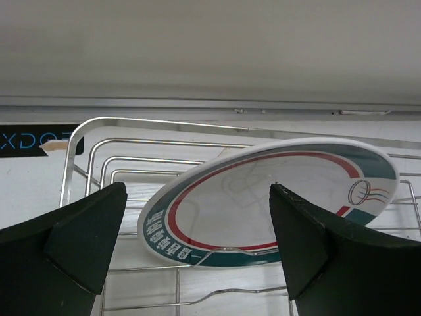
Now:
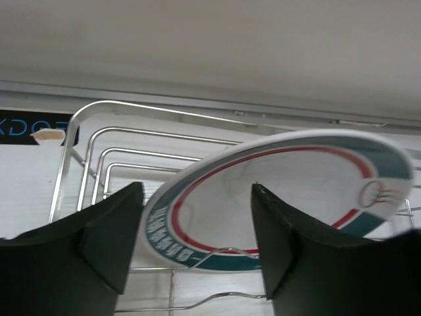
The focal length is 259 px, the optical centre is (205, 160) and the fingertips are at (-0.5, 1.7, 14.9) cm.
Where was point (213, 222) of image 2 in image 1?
[212, 224]
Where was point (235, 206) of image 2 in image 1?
[236, 206]
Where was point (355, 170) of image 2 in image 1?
[343, 171]
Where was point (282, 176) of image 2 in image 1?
[278, 177]
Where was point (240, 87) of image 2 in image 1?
[239, 85]
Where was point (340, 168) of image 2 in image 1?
[330, 170]
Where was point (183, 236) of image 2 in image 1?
[182, 236]
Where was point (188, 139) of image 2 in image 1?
[188, 145]
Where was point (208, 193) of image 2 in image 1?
[206, 195]
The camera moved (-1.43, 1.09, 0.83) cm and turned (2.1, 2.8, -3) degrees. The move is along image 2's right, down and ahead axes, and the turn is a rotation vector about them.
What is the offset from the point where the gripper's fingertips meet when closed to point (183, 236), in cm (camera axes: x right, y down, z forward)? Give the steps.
In image 1: (182, 236)
Lens distortion: small
With the camera's turn undone = (182, 236) rotated by (-2.1, -2.8, 3) degrees = (165, 245)
Shift in x = 165 - 183 = -18 px
Pixels from centre = 165 - 205 = -40 px
Depth = (focal length × move right - pixels from centre × move ahead) / shift = (259 × (-1.43) - (-40) × 0.83) / (-18) = (-370.37 - (-33.2)) / (-18) = -337.17 / (-18) = 18.7 cm
Right of the camera = (x - centre x) × depth / focal length = (183 - 205) × 18.7 / 259 = -1.6 cm
Down from the camera = (y - centre y) × depth / focal length = (236 - 160) × 18.7 / 259 = 5.5 cm
From the fingertips = (right, down, depth) - fingertips = (-1.6, 5.5, 18.7) - (-0.5, 1.7, 14.9) = (-1.1, 3.8, 3.8) cm
Between the fingers? no
